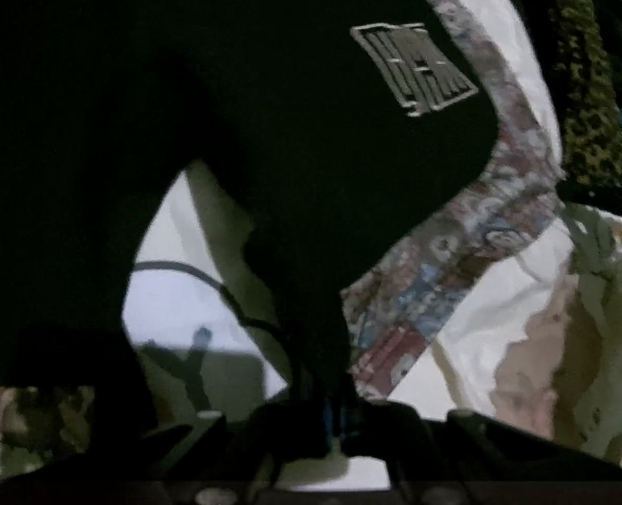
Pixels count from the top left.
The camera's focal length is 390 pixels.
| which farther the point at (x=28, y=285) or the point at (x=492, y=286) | point at (x=492, y=286) |
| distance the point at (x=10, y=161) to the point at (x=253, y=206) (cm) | 11.3 |
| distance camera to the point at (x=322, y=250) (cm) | 17.4 |
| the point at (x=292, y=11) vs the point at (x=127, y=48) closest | point at (x=127, y=48) |
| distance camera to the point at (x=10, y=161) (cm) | 12.5 |
